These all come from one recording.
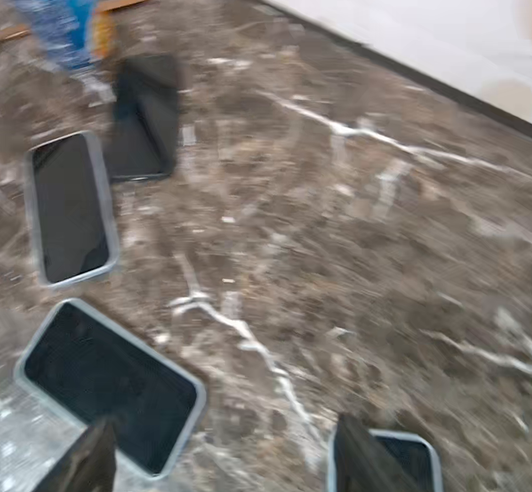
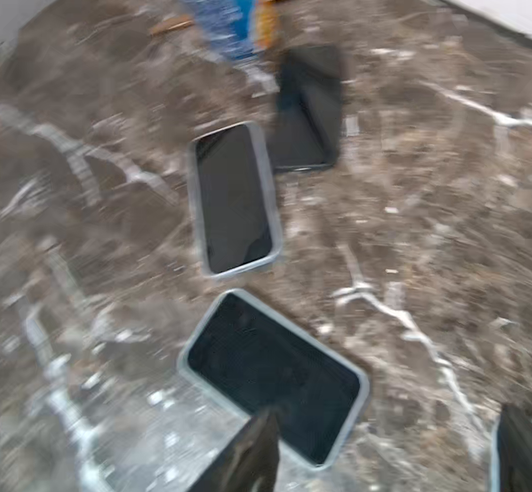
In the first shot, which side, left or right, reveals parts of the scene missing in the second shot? Right.
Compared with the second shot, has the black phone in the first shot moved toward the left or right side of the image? Left.
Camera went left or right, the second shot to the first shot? Right.
